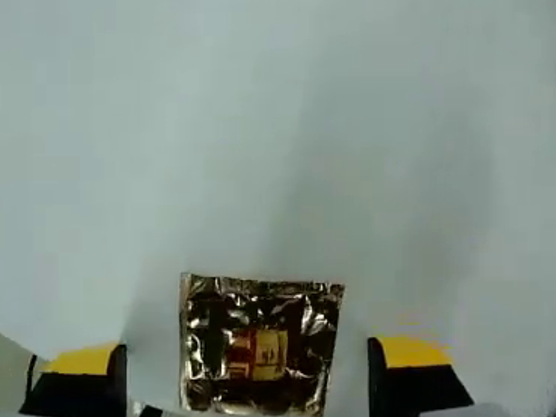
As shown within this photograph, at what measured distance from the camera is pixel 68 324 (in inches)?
4.38

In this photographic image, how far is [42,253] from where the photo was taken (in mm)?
110

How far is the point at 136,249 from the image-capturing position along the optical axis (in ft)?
0.375

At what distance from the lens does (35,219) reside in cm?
10.9

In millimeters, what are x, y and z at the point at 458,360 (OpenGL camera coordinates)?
(95, -77, -131)

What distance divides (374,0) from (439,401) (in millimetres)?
159

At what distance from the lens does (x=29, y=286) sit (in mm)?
109

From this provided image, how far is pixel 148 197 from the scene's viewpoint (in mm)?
114

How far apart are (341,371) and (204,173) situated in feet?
0.331

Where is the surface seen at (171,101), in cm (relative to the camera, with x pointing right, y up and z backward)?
(-4.1, 4.2, -11.4)

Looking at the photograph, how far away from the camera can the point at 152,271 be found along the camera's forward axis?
11.5 cm

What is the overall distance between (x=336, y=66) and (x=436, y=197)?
69 mm

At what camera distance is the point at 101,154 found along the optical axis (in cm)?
11.2

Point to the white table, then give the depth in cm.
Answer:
(228, 91), 11.7 cm

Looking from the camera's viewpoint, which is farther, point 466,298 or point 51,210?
point 466,298

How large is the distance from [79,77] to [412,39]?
15.1 centimetres

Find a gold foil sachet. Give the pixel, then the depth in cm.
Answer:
(261, 346), 11.8 cm
